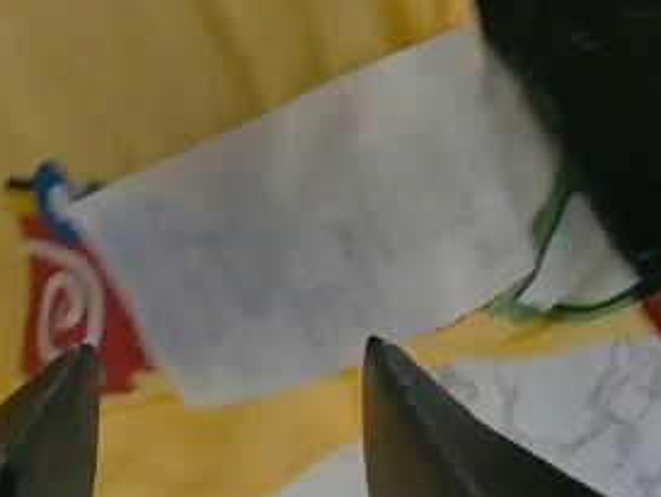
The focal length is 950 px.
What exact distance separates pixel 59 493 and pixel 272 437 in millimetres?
131

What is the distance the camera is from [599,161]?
7.78 inches

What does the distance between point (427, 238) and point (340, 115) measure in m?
0.03

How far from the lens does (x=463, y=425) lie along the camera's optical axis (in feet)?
0.35

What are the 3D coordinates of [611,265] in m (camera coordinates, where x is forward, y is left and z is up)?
(0.213, -0.060, -0.004)

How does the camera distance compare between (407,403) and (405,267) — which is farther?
(405,267)

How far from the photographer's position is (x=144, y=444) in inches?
9.35

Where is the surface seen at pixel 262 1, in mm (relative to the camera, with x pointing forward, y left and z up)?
(187, 14, 49)

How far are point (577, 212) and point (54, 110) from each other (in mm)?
119

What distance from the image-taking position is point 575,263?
0.697 ft

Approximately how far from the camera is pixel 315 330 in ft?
0.61

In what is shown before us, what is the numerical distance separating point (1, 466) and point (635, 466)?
0.960ft

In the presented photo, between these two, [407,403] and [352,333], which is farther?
[352,333]

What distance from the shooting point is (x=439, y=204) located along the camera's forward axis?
0.18 m

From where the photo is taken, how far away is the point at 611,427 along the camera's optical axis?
338 mm

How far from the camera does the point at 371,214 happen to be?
0.18 meters

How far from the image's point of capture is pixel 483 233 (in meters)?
0.18

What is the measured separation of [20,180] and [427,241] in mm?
103

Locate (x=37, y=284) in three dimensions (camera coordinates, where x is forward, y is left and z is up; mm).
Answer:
(224, 71, -9)

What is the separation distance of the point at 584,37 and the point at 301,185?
69 millimetres
